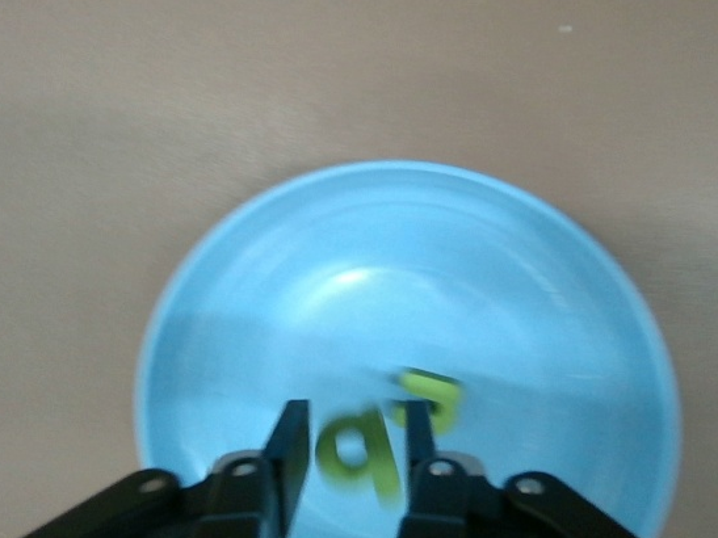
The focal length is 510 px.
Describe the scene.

A round blue plate sits on a plain brownish-grey surface, with two green character-shaped pieces on it. Two black gripper fingers reach in from the bottom edge, close to the green pieces.

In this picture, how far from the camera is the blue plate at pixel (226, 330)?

Around 0.209m

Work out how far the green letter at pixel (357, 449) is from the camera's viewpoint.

Around 0.204m

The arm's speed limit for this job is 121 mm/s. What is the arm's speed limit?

121 mm/s

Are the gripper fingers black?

Yes, both gripper fingers are black.

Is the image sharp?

No, the picture is rather blurry.

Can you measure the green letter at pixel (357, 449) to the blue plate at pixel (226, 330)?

Around 0.071m

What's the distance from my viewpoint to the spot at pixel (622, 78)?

Around 0.187m

